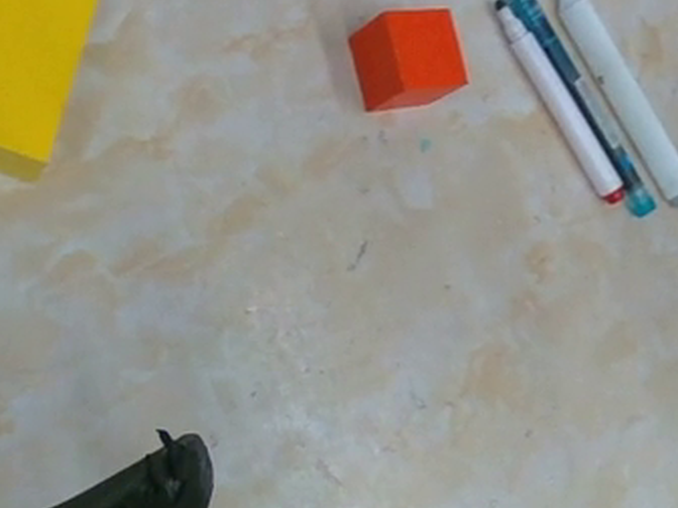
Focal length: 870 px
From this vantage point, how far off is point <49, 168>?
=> approx. 0.249 metres
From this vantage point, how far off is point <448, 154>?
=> approx. 0.305 metres
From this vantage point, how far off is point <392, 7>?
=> approx. 0.303 metres
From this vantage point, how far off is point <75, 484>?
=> approx. 0.239 metres
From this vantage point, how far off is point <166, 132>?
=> approx. 0.264 metres
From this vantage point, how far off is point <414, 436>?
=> approx. 0.284 metres
